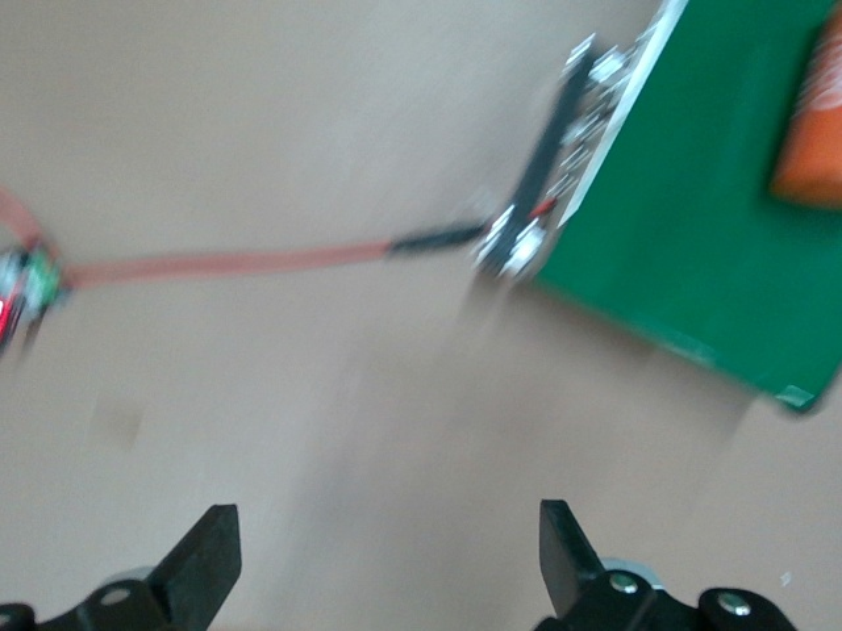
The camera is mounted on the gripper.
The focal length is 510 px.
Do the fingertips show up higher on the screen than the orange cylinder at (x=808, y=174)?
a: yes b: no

b

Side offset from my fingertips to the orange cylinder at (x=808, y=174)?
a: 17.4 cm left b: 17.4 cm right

b

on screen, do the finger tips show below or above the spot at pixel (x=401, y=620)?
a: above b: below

a

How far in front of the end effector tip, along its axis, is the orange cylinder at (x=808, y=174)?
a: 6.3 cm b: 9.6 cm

a

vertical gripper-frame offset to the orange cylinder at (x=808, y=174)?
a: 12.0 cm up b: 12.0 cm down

a

